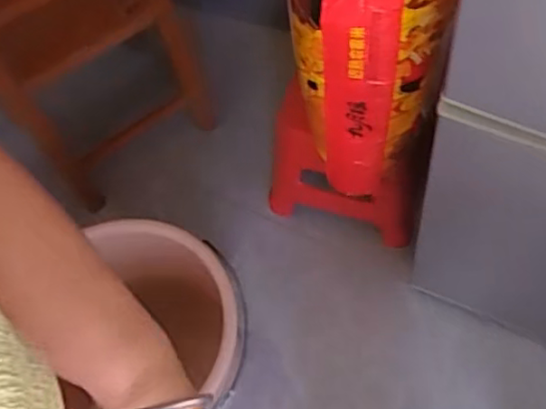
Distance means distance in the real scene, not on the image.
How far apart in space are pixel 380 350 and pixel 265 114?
1.913 feet

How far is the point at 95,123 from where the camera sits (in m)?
1.49

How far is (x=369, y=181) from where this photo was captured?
1019mm

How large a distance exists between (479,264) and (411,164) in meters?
0.28

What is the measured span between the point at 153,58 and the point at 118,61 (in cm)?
7.6

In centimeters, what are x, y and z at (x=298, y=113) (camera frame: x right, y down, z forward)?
(4.5, -15.1, 105.9)

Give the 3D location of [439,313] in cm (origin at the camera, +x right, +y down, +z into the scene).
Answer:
(32.7, 21.4, 124.1)

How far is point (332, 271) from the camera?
1345 millimetres

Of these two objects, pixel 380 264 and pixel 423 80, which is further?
pixel 380 264

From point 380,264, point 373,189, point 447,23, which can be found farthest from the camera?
point 380,264

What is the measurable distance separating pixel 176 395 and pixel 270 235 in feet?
3.30

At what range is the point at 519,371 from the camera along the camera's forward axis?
3.798 feet

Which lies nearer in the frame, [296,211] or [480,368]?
[480,368]

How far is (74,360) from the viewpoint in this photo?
410mm

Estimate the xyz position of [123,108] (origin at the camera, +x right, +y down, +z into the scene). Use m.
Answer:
(-0.316, -0.216, 1.493)

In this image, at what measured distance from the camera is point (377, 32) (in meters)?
0.72

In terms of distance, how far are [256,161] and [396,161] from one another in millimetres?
523

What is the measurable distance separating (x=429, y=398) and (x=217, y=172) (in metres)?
0.66

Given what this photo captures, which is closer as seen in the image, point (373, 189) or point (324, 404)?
point (373, 189)

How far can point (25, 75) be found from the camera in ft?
3.83

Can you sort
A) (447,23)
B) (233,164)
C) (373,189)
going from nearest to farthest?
(447,23) → (373,189) → (233,164)

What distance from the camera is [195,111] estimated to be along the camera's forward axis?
1480mm

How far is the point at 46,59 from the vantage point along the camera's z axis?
115.1cm
